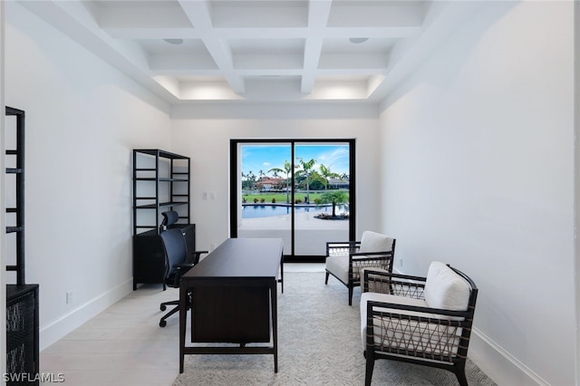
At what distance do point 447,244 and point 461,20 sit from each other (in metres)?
2.03

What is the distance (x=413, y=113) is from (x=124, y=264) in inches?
164

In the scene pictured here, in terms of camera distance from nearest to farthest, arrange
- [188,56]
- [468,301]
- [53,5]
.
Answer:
[468,301] < [53,5] < [188,56]

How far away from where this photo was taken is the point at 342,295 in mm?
3549

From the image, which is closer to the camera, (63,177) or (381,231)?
(63,177)

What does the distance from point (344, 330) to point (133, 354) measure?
73.0 inches

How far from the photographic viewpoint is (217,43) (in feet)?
9.93

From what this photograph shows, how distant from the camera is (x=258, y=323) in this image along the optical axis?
2164 millimetres

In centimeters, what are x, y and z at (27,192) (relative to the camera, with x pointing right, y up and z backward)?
(-214, 0, -230)

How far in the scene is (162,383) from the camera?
1989 mm

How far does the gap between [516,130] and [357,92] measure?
3068mm

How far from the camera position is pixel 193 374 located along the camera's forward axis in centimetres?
206

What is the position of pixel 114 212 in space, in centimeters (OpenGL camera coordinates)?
(-213, -24, -343)

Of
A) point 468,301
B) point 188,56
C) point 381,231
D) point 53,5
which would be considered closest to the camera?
point 468,301

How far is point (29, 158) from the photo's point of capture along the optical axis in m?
2.32

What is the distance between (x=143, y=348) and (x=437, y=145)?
3393mm

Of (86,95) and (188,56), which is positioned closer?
(86,95)

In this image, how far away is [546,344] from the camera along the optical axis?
5.52 feet

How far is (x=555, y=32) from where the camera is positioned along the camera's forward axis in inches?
64.1

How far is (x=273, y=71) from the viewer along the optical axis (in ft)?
12.3

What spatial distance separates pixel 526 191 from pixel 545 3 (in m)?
1.14

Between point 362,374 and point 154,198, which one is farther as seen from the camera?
point 154,198

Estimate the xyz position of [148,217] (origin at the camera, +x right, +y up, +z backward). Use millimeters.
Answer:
(-2084, -353, -4141)
